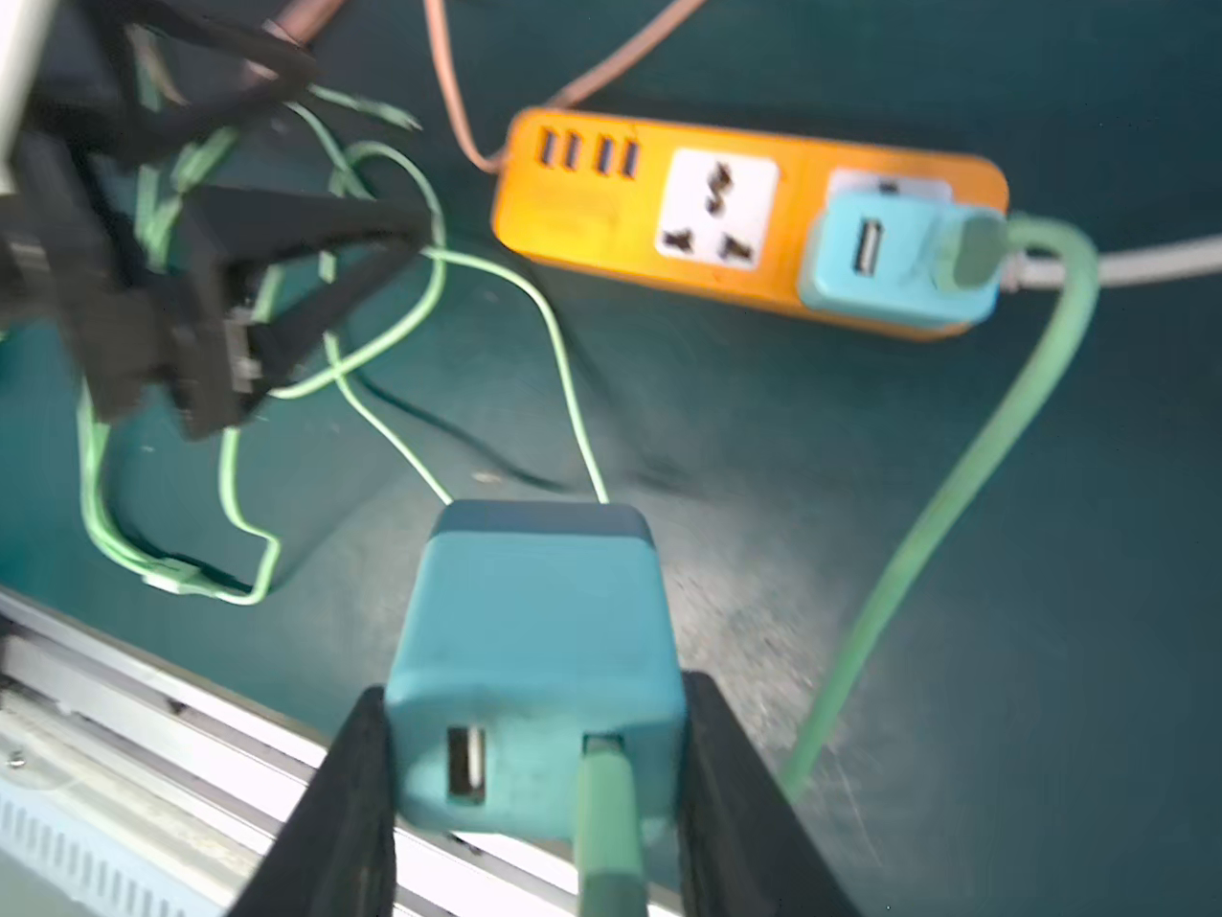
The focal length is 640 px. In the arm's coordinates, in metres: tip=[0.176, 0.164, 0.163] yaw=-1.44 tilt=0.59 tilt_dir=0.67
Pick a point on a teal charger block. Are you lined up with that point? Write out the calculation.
Teal charger block: at (531, 620)
Spot straight below the gripper: (520, 732)
Gap right in the image ≈ 0.003 m
Gap up in the image ≈ 0.017 m
Image right, in the arm's axes = (cos(yaw), sin(yaw)) = (cos(-1.44), sin(-1.44)) = (0.130, -0.991)
Image up, in the arm's axes = (-sin(yaw), cos(yaw)) = (0.991, 0.130)
Move = gap right · image right + gap up · image up = 0.003 · (0.130, -0.991) + 0.017 · (0.991, 0.130) = (0.017, -0.001) m
Goal = tip + move = (0.176, 0.164) + (0.017, -0.001) = (0.193, 0.163) m
Length of the move = √(0.017² + (-0.001)²) = 0.017 m
Lined up (within 0.02 m)? 0.017 < 0.02, so yes
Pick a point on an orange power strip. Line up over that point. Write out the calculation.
Orange power strip: at (590, 198)
Spot straight below the gripper: (520, 732)
Gap right in the image ≈ -0.020 m (measured parallel to the ground, though from here the point appears right of the landing spot)
Gap up in the image ≈ 0.112 m
Image right, in the arm's axes = (cos(yaw), sin(yaw)) = (cos(-1.44), sin(-1.44)) = (0.130, -0.991)
Image up, in the arm's axes = (-sin(yaw), cos(yaw)) = (0.991, 0.130)
Move = gap right · image right + gap up · image up = -0.020 · (0.130, -0.991) + 0.112 · (0.991, 0.130) = (0.108, 0.034) m
Goal = tip + move = (0.176, 0.164) + (0.108, 0.034) = (0.284, 0.198) m
Length of the move = √(0.108² + 0.034²) = 0.113 m
Lined up before moving (within 0.02 m)? 0.113 ≥ 0.02, so no
